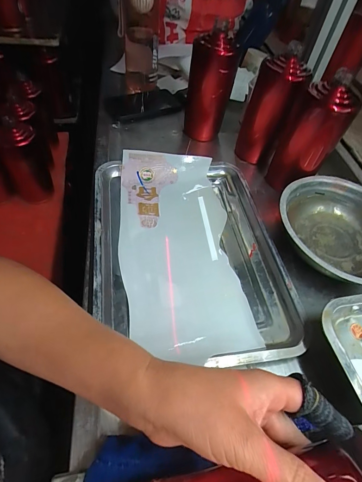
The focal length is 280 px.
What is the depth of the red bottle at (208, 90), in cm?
52.9
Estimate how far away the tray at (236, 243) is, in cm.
40.5
